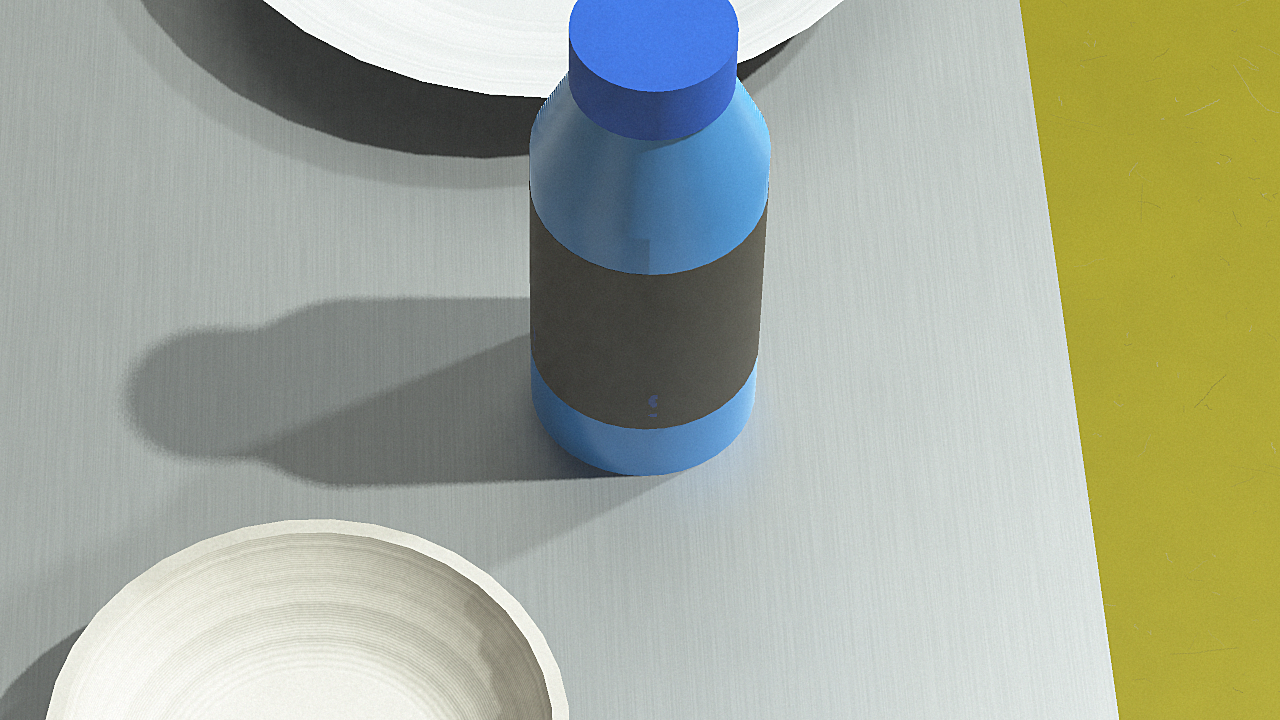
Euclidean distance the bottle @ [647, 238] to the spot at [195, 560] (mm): 103
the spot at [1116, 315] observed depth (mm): 1453
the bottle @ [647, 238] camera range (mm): 753
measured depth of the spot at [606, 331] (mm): 776
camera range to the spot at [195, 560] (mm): 771
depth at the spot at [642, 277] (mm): 762
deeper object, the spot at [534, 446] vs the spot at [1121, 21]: spot at [1121, 21]
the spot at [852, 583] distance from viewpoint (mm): 795
